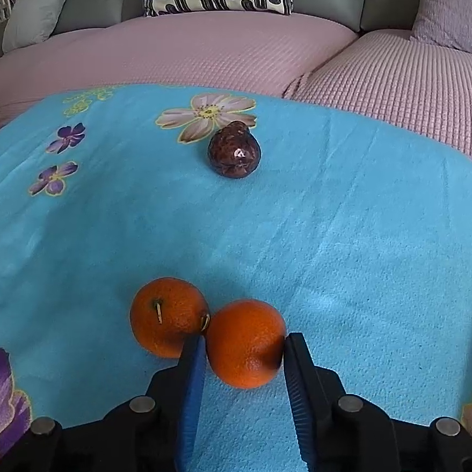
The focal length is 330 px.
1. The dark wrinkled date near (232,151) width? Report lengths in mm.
33mm
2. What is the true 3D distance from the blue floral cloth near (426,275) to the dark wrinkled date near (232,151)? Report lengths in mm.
134mm
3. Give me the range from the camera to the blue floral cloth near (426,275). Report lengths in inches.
6.1in
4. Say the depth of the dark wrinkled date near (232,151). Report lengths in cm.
19.5cm
